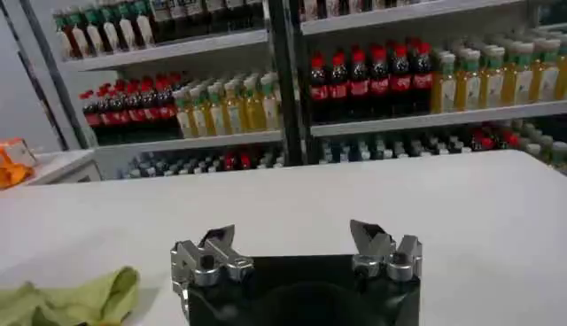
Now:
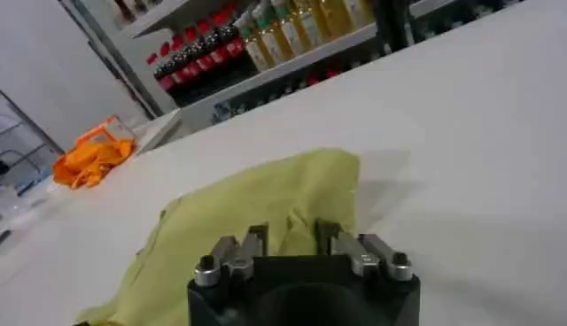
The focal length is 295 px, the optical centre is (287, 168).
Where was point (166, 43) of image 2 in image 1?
[107, 85]
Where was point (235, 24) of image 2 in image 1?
[173, 93]
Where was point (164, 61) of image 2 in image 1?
[98, 100]
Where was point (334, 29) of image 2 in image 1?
[253, 124]
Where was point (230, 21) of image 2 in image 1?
[170, 89]
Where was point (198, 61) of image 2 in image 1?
[130, 111]
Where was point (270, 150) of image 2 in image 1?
[140, 219]
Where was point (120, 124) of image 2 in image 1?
[24, 148]
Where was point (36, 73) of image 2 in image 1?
out of view
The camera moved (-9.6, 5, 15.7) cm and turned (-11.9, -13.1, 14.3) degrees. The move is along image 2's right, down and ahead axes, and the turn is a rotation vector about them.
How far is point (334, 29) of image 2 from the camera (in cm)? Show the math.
Same point in image 1: (253, 124)
Lens distortion: small
Corrected for the turn = (253, 124) rotated by (11.9, 13.1, -14.3) degrees = (302, 61)
Disparity in x = 302 - 334 = -32 px
Pixels from centre = 302 - 287 = 15 px
Depth = (focal length × move right - pixels from centre × move ahead) / disparity = (295 × (-9.6) - 15 × 15.7) / (-32) = (-2832 - 235.5) / (-32) = -3067.5 / (-32) = 95.9 cm
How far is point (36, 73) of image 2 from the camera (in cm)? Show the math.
Same point in image 1: out of view, so can't triangulate
Estimated depth ≈ 207.6 cm
